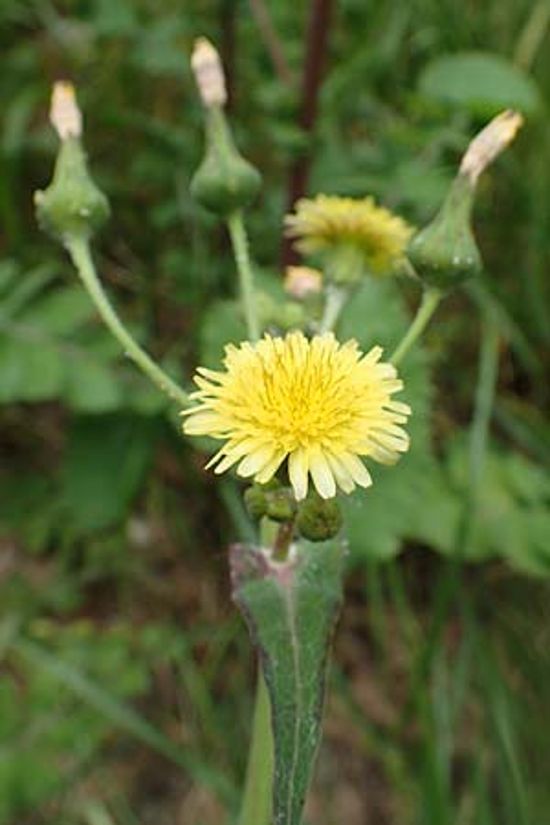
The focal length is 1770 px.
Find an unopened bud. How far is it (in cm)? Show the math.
Pixel: (453, 217)
Endpoints: (429, 285), (506, 110)
Apparent size = √((506 - 429)² + (285 - 110)²) = 191 px
True size ≈ 2.0 cm
Distance from the camera = focal length · true size / apparent size = 1770 · 2.0 / 191 = 18.5 cm
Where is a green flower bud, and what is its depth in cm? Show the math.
Pixel: (70, 176)
Endpoints: (65, 83), (74, 235)
Apparent size = √((74 - 65)² + (235 - 83)²) = 152 px
True size ≈ 1.7 cm
Distance from the camera = focal length · true size / apparent size = 1770 · 1.7 / 152 = 19.8 cm
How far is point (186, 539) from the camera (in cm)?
27.2
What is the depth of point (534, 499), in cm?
24.5
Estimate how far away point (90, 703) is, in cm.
23.7
